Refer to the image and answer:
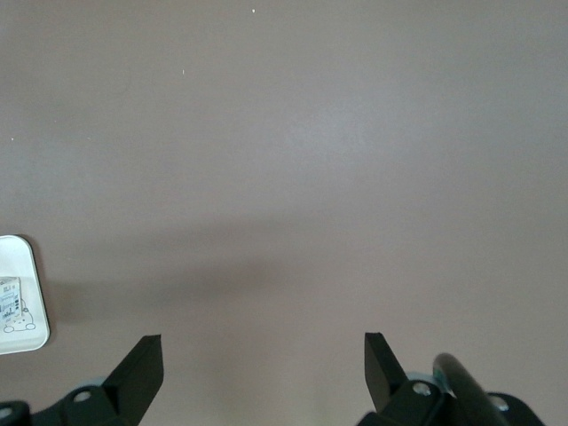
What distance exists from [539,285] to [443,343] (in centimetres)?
20.4

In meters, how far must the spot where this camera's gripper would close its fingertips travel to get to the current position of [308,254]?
0.462

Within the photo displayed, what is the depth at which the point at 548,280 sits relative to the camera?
2.052 feet

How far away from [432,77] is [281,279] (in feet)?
1.441

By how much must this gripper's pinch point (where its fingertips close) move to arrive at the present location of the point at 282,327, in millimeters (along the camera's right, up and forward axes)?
(4, -150, 476)

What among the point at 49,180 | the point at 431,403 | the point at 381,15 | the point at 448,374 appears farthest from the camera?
the point at 49,180

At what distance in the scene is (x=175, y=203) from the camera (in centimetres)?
61.3

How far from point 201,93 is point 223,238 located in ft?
0.837

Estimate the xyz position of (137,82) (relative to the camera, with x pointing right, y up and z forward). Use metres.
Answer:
(-0.257, 0.227, 0.588)

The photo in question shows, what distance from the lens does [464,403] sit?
101mm

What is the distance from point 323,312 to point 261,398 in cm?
21.0

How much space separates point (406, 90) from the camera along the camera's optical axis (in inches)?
23.09

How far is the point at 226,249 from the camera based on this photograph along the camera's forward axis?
0.623m

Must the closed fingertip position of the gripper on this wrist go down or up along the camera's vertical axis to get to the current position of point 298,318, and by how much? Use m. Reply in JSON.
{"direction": "down", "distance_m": 0.133}

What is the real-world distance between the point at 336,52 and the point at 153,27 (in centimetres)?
31.4

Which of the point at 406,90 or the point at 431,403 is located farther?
the point at 406,90

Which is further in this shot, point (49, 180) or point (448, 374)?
point (49, 180)

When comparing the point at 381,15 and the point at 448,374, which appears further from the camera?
the point at 381,15

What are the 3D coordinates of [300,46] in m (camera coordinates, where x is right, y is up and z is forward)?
(0.024, 0.284, 0.579)

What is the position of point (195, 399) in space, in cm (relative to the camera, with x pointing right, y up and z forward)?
(-17.5, -35.9, 65.9)

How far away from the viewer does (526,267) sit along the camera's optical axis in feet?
2.043

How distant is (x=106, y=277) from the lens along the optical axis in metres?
0.631

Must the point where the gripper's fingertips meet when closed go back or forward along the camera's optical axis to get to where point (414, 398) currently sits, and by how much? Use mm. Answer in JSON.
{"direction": "back", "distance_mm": 64}

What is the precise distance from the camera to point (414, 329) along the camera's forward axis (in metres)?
0.639

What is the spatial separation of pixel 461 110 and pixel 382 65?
158 mm

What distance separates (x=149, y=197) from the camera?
0.612m

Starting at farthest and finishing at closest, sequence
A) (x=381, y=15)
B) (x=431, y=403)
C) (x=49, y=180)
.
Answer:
(x=49, y=180), (x=381, y=15), (x=431, y=403)
